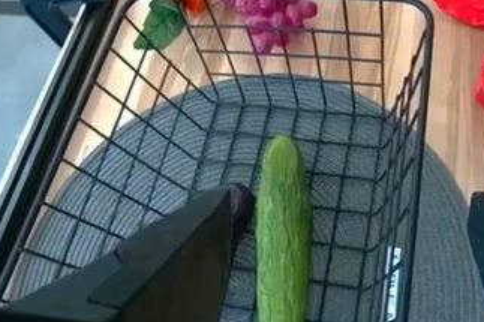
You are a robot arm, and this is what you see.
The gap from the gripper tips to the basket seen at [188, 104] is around 14.3 inches.
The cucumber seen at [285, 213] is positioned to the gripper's left.
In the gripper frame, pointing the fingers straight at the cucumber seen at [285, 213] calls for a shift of 1.3 inches left and 4.6 inches down.
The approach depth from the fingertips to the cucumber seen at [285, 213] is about 8.1 inches.
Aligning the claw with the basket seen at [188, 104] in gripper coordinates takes 5.1 inches left and 2.9 inches down.
